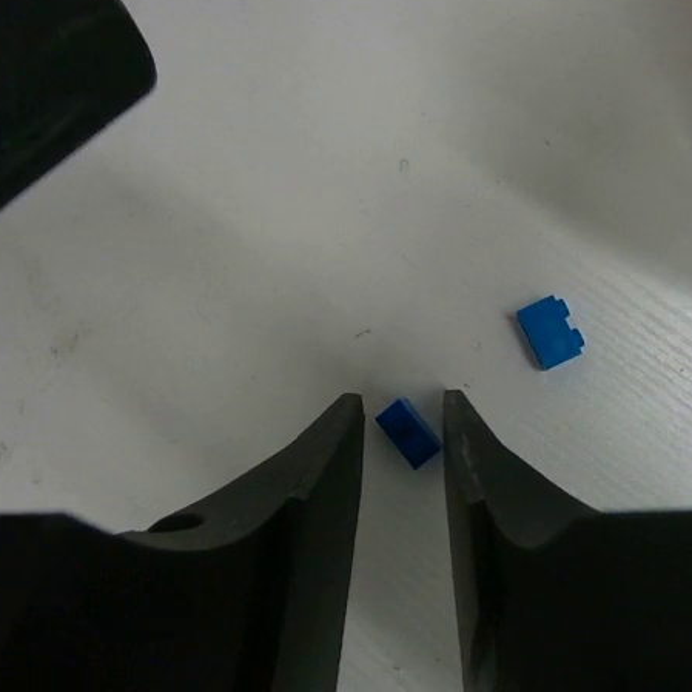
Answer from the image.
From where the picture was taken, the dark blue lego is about 14.8 centimeters away.
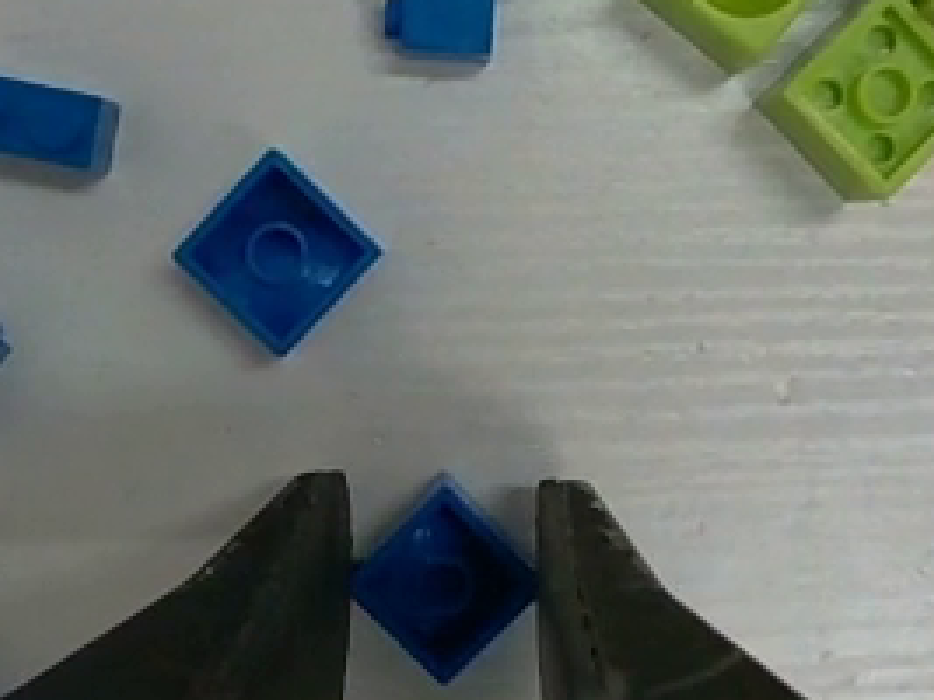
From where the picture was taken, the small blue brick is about 14.9 centimeters away.
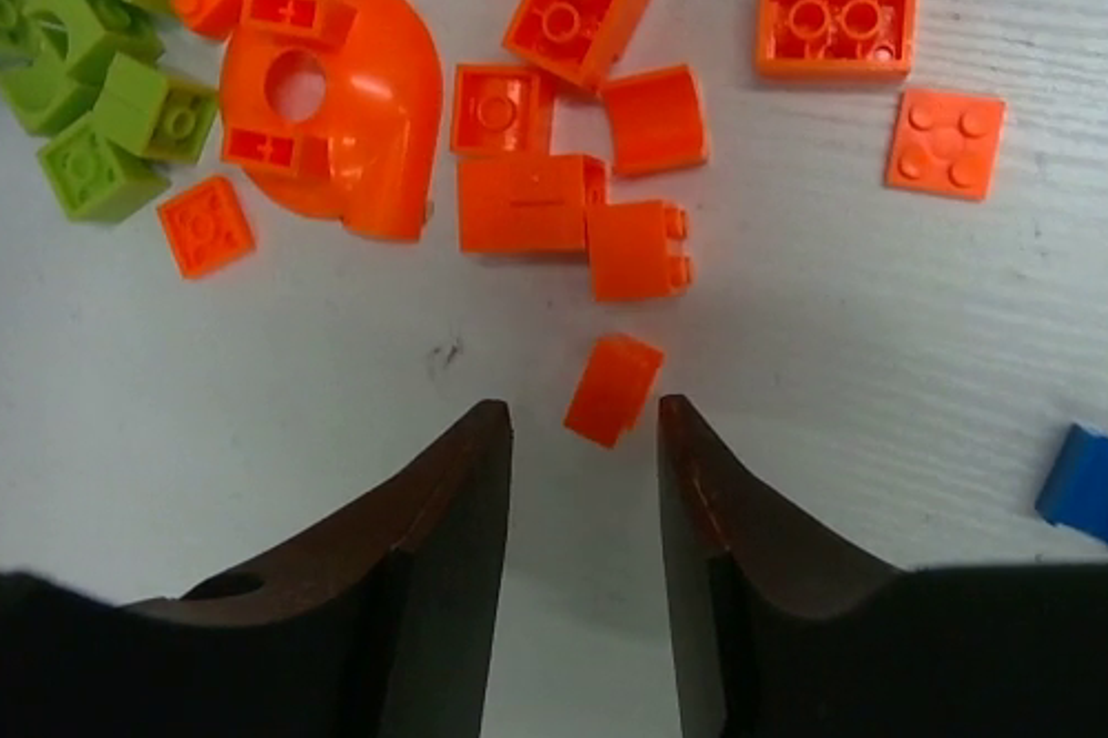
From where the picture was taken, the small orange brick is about 14.5 centimeters away.
